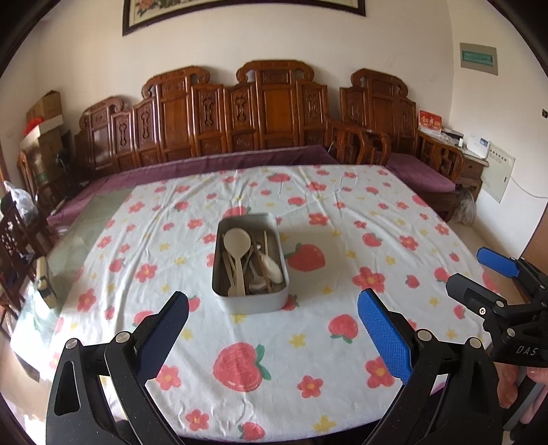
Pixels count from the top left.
**Question:** Estimate the camera's range to point [434, 257]. (Unit: centimetres) Digits only.
**Answer:** 39.9

**Question:** Estimate the camera's range to point [393, 278]. (Unit: centimetres) Digits only.
**Answer:** 36.4

**Question:** Estimate the camera's range to point [301, 209]. (Unit: centimetres) Digits only.
**Answer:** 56.5

**Question:** Estimate the camera's range to point [426, 174]. (Unit: centimetres) Digits only.
**Answer:** 103.0

